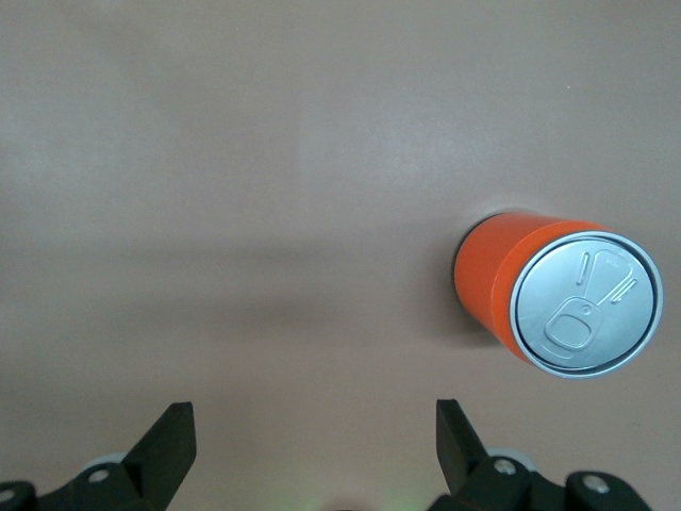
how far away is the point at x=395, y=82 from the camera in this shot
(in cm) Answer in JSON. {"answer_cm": 59.6}
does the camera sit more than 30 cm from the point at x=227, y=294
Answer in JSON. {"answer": true}
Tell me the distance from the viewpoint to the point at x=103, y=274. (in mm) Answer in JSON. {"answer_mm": 652}
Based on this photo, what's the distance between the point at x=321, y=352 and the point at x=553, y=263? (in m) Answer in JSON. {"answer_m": 0.381}
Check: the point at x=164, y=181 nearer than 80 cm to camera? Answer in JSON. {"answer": true}
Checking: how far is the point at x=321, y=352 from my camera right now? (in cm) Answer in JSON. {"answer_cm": 67.0}
